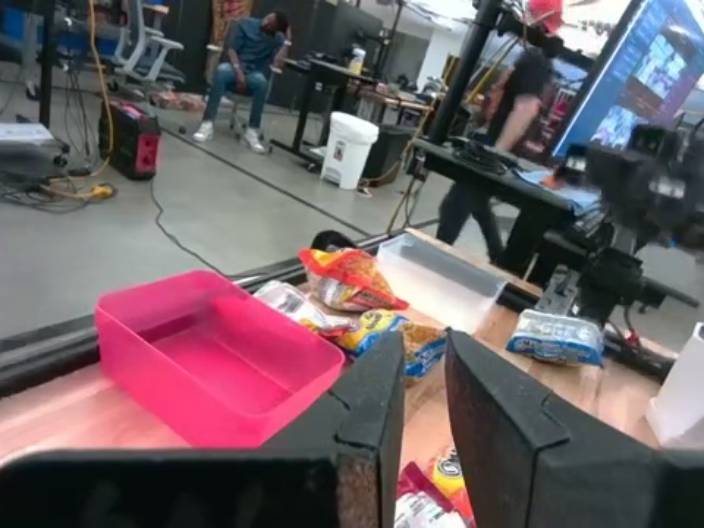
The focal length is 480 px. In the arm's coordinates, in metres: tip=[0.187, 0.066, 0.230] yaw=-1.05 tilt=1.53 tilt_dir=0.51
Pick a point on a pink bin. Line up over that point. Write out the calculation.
Pink bin: pixel (210, 352)
Where the gripper would land: below the image
Gap right in the image ≈ -0.121 m
Gap up in the image ≈ 0.312 m
Image right, in the arm's axes = (cos(yaw), sin(yaw)) = (cos(-1.05), sin(-1.05)) = (0.498, -0.867)
Image up, in the arm's axes = (-sin(yaw), cos(yaw)) = (0.867, 0.498)
Move = gap right × image right + gap up × image up = -0.121 × (0.498, -0.867) + 0.312 × (0.867, 0.498) = (0.210, 0.260) m
Goal = tip + move = (0.187, 0.066) + (0.210, 0.260) = (0.397, 0.326) m
Length of the move = √(0.210² + 0.260²) = 0.334 m
Lined up before moving (within 0.02 m)? 0.334 ≥ 0.02, so no
